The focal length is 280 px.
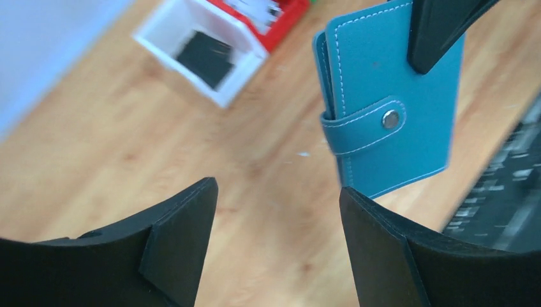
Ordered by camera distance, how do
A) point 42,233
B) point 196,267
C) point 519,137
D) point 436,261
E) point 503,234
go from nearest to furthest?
point 436,261
point 196,267
point 503,234
point 519,137
point 42,233

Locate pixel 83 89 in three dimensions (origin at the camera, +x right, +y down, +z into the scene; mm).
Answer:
(-373, -129, 528)

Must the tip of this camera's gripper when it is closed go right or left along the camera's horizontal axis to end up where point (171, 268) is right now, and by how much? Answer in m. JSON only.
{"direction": "left", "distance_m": 0.037}

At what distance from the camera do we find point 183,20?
486mm

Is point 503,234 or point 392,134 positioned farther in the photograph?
point 503,234

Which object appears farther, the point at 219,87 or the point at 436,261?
the point at 219,87

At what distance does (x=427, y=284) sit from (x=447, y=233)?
0.400m

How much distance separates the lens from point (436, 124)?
0.497 ft

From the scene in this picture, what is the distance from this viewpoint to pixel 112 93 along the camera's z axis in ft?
1.699

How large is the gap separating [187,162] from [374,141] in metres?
0.385

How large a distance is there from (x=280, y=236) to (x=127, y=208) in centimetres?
26.2

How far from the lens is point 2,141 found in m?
0.522

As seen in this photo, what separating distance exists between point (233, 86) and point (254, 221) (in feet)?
0.719

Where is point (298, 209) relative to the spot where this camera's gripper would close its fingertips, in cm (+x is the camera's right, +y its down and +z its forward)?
(3.6, 6.3, 27.8)

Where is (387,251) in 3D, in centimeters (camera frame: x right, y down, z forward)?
(3.5, 3.0, 8.6)

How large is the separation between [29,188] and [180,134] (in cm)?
29.5

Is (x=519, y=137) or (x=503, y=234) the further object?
(x=519, y=137)

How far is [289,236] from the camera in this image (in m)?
0.420

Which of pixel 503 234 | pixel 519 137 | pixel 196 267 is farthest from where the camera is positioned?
pixel 519 137

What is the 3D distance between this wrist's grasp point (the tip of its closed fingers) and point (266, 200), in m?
0.292

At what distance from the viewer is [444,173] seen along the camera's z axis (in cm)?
41.3

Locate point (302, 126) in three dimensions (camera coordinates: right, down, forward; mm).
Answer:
(44, -50, 458)

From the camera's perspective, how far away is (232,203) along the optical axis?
0.442 metres

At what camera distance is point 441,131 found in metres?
0.155

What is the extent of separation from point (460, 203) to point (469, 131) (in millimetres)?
113

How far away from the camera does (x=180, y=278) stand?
10.8 centimetres

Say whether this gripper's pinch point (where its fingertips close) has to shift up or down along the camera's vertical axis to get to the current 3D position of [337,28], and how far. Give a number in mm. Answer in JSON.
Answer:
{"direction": "up", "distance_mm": 71}
